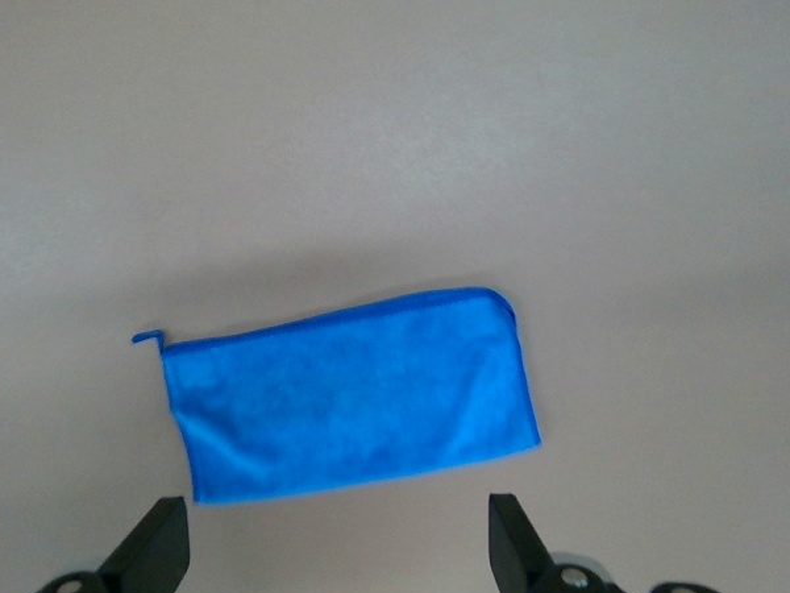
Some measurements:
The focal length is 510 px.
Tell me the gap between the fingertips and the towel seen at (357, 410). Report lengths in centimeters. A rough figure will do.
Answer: The fingertips are 26 centimeters from the towel seen at (357, 410).
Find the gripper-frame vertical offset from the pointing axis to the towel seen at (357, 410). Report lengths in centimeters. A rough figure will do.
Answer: The gripper's vertical error to the towel seen at (357, 410), expressed in its own frame, is 5 centimeters down.
